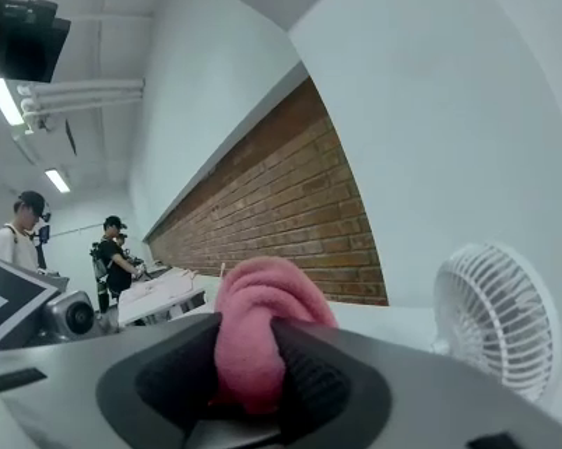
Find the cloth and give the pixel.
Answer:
(260,340)

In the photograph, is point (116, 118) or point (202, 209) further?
point (116, 118)

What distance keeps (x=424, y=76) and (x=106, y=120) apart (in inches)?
130.89

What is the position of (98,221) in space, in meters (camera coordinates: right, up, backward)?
(-3.589, 0.002, -3.262)

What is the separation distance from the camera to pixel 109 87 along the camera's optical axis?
1440mm

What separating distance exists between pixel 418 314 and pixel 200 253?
1771 millimetres

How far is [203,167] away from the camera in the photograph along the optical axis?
3.644ft

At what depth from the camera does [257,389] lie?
84 mm

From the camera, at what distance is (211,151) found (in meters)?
0.966

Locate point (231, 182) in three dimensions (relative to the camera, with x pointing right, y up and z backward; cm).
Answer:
(-27.9, 23.8, -115.2)

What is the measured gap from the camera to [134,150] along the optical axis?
2541mm

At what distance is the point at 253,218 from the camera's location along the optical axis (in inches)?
43.08

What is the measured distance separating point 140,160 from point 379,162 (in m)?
2.897

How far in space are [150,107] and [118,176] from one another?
2.920 metres

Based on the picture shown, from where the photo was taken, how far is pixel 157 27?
1100 mm

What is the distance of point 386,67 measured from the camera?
1.084 feet

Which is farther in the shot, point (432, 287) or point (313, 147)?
point (313, 147)

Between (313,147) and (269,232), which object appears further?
(269,232)

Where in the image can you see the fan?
[494, 321]
